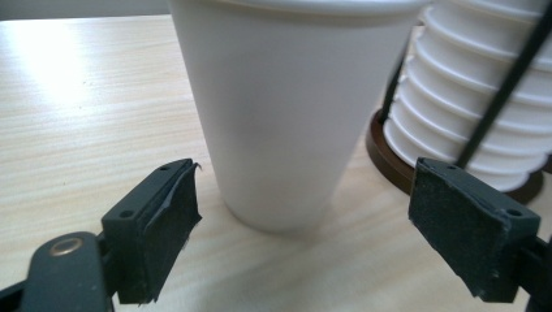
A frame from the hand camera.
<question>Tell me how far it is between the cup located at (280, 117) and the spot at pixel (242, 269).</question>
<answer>~7.6 cm</answer>
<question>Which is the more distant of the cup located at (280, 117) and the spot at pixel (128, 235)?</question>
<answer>I think the cup located at (280, 117).</answer>
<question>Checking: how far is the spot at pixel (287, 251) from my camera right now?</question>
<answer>Somewhere near 13.6 cm.</answer>
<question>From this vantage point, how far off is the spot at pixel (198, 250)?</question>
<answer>About 13.3 cm from the camera.</answer>
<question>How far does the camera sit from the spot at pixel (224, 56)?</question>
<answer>Roughly 7.9 cm from the viewpoint.</answer>
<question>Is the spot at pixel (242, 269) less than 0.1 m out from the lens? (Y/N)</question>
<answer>N</answer>
